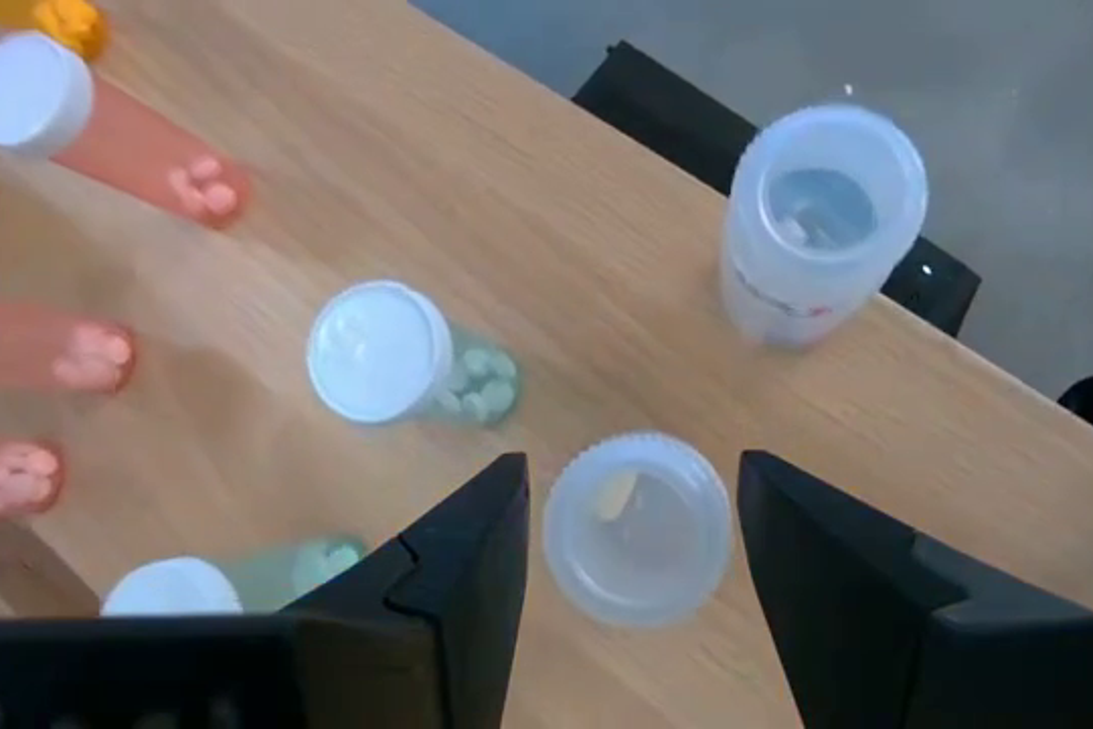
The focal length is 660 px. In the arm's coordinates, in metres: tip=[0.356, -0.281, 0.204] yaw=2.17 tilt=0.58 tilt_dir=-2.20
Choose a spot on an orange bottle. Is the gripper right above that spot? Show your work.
Orange bottle: at (17, 345)
Going straight down, the gripper lands at: (672, 479)
Gap right in the image: about -0.161 m
Gap up in the image: about 0.032 m
Image right, in the arm's axes = (cos(yaw), sin(yaw)) = (cos(2.17), sin(2.17)) = (-0.564, 0.826)
Image up, in the arm's axes = (-sin(yaw), cos(yaw)) = (-0.826, -0.564)
Move = gap right * image right + gap up * image up = -0.161 * (-0.564, 0.826) + 0.032 * (-0.826, -0.564) = (0.064, -0.151) m
Target = tip + move = (0.356, -0.281) + (0.064, -0.151) = (0.420, -0.432) m
Distance to move = sqrt(0.064^2 + (-0.151)^2) = 0.164 m
Lined up (within 0.02 m)? 0.164 >= 0.02, so no
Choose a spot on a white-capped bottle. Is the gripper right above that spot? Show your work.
White-capped bottle: at (826, 205)
Going straight down, the gripper lands at: (672, 479)
Gap right in the image: about 0.032 m
Gap up in the image: about 0.046 m
Image right, in the arm's axes = (cos(yaw), sin(yaw)) = (cos(2.17), sin(2.17)) = (-0.564, 0.826)
Image up, in the arm's axes = (-sin(yaw), cos(yaw)) = (-0.826, -0.564)
Move = gap right * image right + gap up * image up = 0.032 * (-0.564, 0.826) + 0.046 * (-0.826, -0.564) = (-0.056, 0.000) m
Target = tip + move = (0.356, -0.281) + (-0.056, 0.000) = (0.300, -0.281) m
Distance to move = sqrt((-0.056)^2 + 0.000^2) = 0.056 m
Lined up (within 0.02 m)? 0.056 >= 0.02, so no
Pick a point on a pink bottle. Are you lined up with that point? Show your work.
Pink bottle: at (49, 112)
Going straight down, the gripper lands at: (672, 479)
Gap right in the image: about -0.126 m
Gap up in the image: about 0.076 m
Image right, in the arm's axes = (cos(yaw), sin(yaw)) = (cos(2.17), sin(2.17)) = (-0.564, 0.826)
Image up, in the arm's axes = (-sin(yaw), cos(yaw)) = (-0.826, -0.564)
Move = gap right * image right + gap up * image up = -0.126 * (-0.564, 0.826) + 0.076 * (-0.826, -0.564) = (0.008, -0.147) m
Target = tip + move = (0.356, -0.281) + (0.008, -0.147) = (0.364, -0.428) m
Distance to move = sqrt(0.008^2 + (-0.147)^2) = 0.147 m
Lined up (within 0.02 m)? 0.147 >= 0.02, so no
